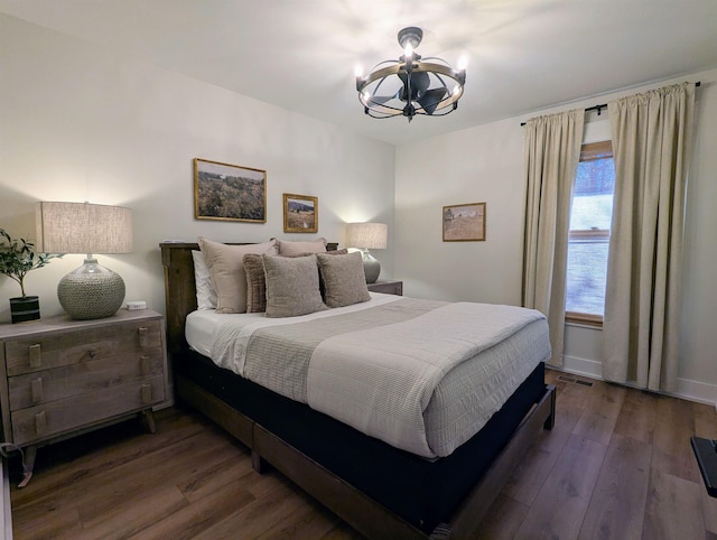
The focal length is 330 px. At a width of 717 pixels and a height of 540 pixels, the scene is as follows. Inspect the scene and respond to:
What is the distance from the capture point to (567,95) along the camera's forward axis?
2891 mm

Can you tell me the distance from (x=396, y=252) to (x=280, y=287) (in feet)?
8.48

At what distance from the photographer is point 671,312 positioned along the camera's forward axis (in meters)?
2.53

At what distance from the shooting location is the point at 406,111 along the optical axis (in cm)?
191

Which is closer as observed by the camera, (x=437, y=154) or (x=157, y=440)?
(x=157, y=440)

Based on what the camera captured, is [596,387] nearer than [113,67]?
No

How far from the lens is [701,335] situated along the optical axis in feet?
8.34

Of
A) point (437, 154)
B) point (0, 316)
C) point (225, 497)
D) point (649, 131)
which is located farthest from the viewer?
point (437, 154)

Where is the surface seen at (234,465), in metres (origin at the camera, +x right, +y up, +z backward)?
(-0.67, -1.06, -1.80)

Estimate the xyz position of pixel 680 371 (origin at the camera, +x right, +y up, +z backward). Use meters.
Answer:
(2.54, -0.80, -2.61)

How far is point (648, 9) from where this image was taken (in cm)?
181

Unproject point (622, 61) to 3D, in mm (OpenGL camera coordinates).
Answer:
(1857, 1471, -2336)

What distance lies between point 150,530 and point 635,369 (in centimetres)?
346

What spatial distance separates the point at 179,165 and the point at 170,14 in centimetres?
98

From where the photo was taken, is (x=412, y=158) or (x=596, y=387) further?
(x=412, y=158)

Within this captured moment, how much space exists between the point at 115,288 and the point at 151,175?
2.99ft

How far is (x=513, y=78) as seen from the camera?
2.59 meters

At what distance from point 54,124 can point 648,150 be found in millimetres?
4152

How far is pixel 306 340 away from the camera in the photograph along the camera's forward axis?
1526 millimetres

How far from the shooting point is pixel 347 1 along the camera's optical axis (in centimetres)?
176

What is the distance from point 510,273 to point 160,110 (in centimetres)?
342

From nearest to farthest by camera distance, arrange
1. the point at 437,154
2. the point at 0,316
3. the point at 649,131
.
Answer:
1. the point at 0,316
2. the point at 649,131
3. the point at 437,154

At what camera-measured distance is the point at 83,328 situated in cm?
179
